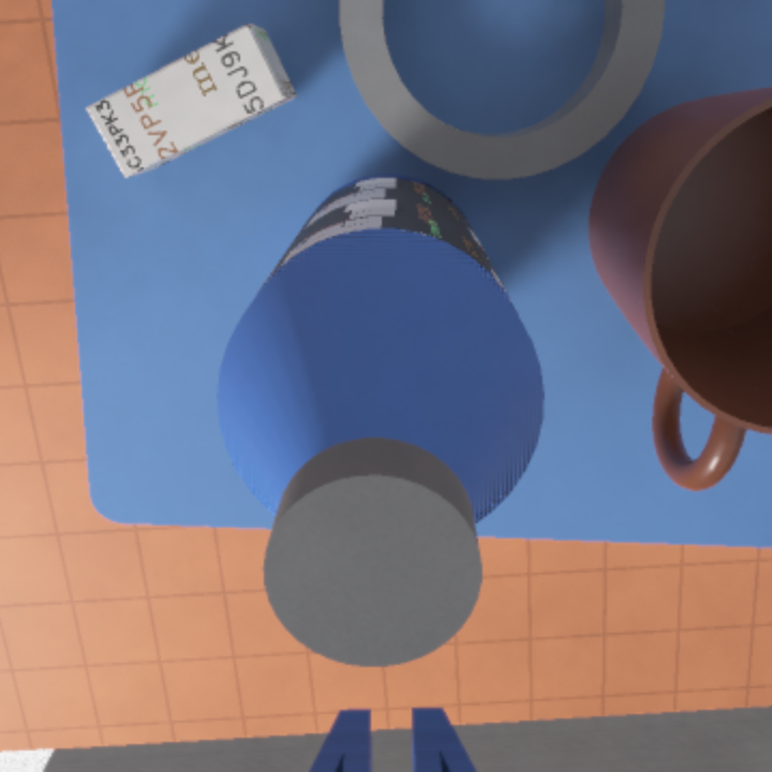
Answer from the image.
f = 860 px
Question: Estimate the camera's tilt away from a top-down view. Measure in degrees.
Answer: 19°

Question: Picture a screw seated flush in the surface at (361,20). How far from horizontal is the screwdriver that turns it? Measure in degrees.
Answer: 90°

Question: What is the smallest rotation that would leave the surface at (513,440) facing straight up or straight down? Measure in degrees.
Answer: 64°

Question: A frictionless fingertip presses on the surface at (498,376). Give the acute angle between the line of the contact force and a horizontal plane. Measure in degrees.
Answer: 26°

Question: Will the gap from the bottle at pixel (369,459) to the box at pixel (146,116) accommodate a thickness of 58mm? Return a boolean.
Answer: false

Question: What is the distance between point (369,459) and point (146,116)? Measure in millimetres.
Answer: 196mm

